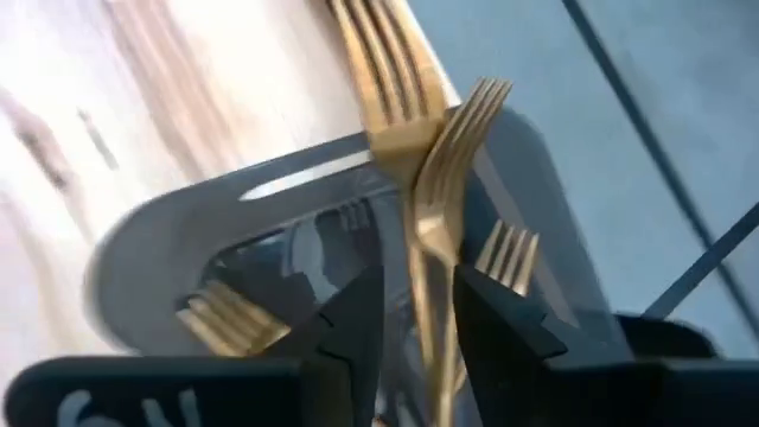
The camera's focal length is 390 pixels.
how much distance between gripper fingers and the gold fork at (233, 325)
Roughly is fine. Reply in plain English. From the end effector fingertips to the gold fork at (233, 325) it is 0.09 metres.
